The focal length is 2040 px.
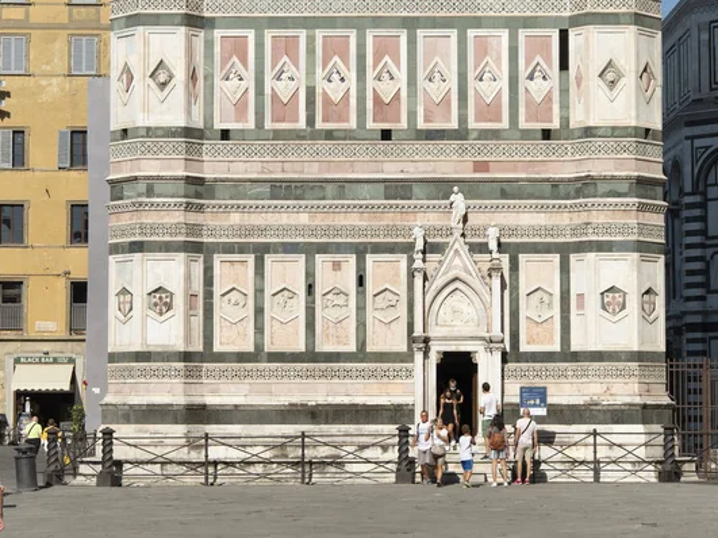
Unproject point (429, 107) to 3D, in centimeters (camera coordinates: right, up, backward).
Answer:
(152, 349, -4397)

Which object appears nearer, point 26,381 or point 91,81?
point 91,81

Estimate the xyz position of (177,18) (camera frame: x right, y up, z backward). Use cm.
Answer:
(-388, 538, -4368)

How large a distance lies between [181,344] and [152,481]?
299cm

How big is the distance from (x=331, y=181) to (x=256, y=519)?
43.5ft

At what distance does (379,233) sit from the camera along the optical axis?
43.6 meters

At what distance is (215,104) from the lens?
43966 millimetres

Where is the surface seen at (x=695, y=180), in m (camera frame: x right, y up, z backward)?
(10.73, 2.82, -64.95)

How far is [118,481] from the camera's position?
4190 centimetres

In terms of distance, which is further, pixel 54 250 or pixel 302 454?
pixel 54 250

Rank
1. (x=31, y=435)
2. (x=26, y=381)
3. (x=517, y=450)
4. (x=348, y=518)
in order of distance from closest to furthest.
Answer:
(x=348, y=518) < (x=517, y=450) < (x=31, y=435) < (x=26, y=381)

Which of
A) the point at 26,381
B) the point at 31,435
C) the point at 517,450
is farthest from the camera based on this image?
the point at 26,381

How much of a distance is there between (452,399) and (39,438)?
15.9m

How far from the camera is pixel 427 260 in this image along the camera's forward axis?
43.5 m

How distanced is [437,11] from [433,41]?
2.13 ft

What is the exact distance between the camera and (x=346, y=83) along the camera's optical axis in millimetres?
44031

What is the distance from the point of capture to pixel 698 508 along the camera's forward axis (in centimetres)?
3316

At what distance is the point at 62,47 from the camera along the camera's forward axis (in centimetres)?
6980

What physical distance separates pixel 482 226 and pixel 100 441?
9.35 m

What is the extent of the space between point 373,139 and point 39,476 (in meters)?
12.0

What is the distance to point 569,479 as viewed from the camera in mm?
42598

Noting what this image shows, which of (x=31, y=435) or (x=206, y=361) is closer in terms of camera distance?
(x=206, y=361)

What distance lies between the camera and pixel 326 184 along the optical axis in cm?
4375
